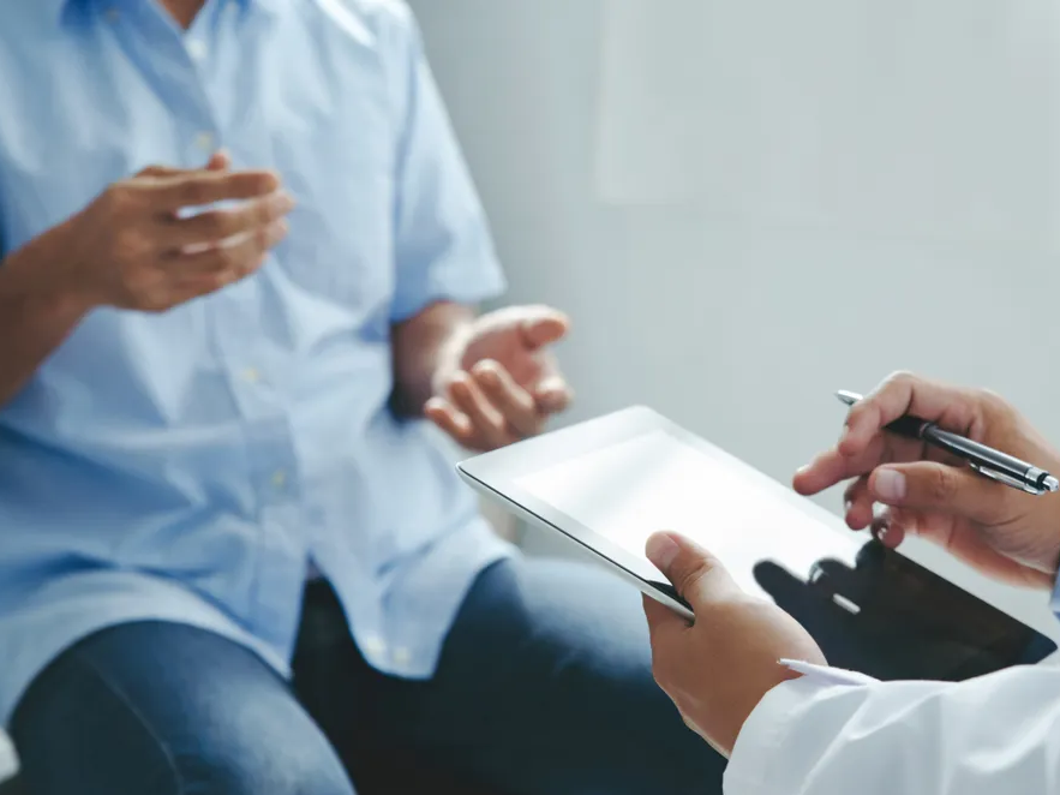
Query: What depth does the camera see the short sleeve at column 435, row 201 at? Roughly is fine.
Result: Roughly 942 mm
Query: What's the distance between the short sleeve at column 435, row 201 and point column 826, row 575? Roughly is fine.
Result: Roughly 434 mm
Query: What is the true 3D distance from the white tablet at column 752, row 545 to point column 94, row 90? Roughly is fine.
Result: Roughly 457 mm
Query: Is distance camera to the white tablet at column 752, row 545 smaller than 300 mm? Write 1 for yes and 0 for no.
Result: 0
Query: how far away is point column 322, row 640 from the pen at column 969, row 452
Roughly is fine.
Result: Roughly 393 mm
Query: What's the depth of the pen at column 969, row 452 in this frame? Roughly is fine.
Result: Roughly 646 mm
